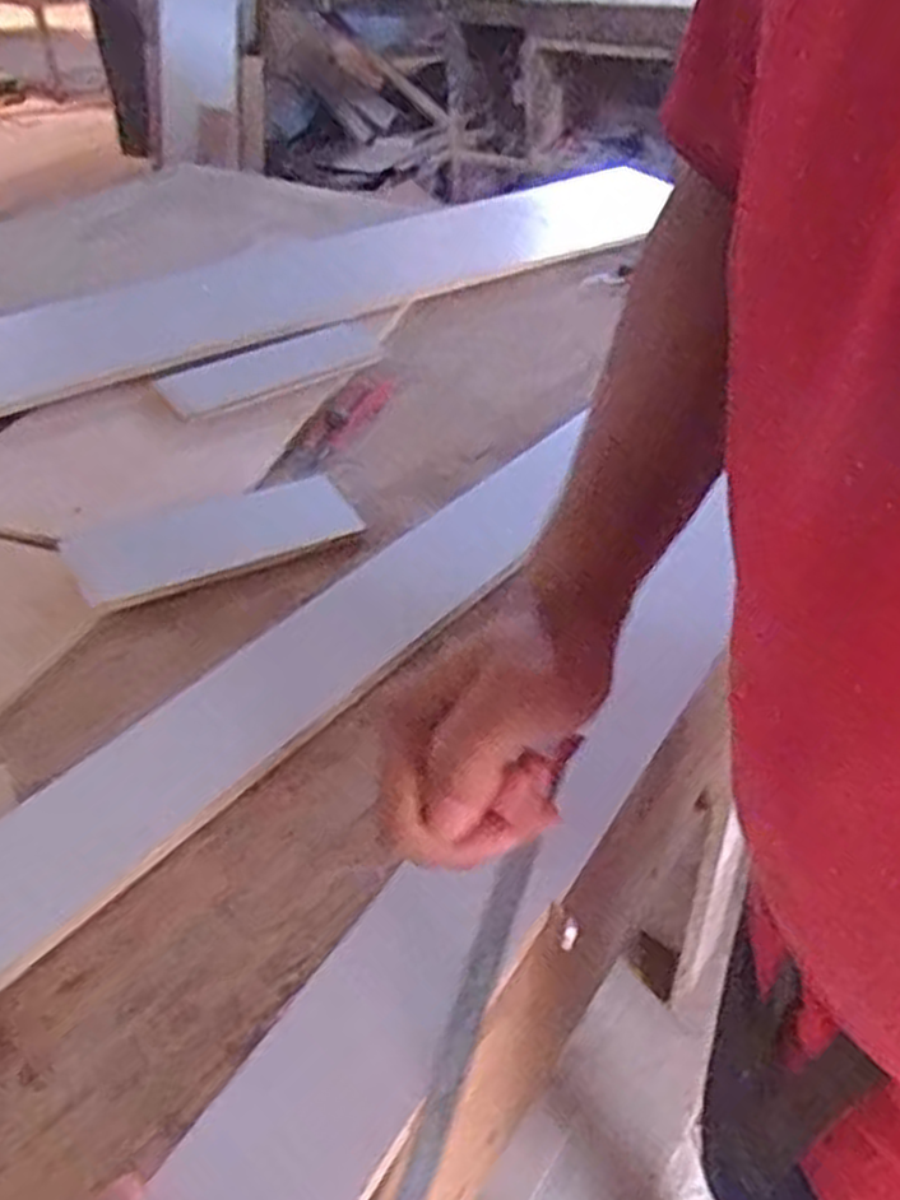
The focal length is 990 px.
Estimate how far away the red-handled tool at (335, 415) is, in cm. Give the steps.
Opposite edges: (259, 486), (386, 360)
True size across the view ≈ 16.6 cm
Apparent size = √((386 − 259)² + (486 − 360)²) = 179 px
Distance from the camera = focal length × true size ÷ apparent size = 990 × 16.6 ÷ 179 = 91.8 cm
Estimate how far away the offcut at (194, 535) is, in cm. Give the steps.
Opposite edges: (74, 579), (348, 501)
True size across the view ≈ 22.5 cm
Apparent size = √((348 − 74)² + (579 − 501)²) = 285 px
Distance from the camera = focal length × true size ÷ apparent size = 990 × 22.5 ÷ 285 = 78.2 cm
